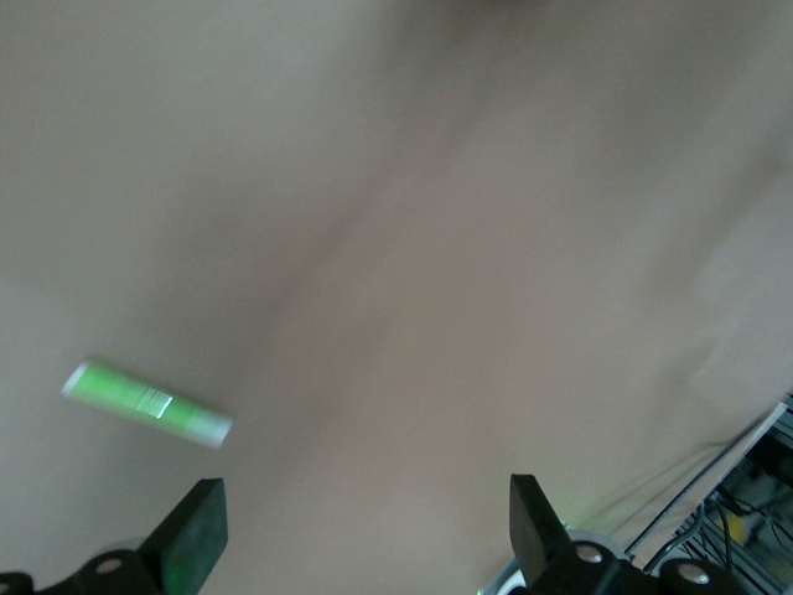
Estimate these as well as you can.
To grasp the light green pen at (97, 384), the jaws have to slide left.
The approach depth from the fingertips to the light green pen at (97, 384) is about 22.3 cm.
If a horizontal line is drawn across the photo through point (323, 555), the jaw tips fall above it.
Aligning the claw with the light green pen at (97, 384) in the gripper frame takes 23.8 cm to the left and 2.4 cm down.
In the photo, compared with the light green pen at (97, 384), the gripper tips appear lower.
